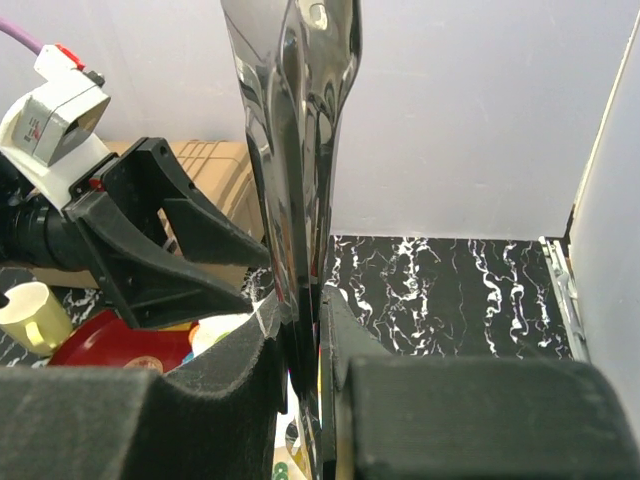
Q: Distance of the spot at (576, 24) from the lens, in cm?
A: 58.5 centimetres
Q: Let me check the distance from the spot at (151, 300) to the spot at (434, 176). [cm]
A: 60.2 centimetres
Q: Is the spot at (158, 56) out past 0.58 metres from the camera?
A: Yes
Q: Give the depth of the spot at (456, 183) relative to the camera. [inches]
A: 30.6 inches
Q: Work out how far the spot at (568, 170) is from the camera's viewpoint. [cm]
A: 72.3 centimetres
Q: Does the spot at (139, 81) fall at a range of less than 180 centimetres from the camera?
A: Yes
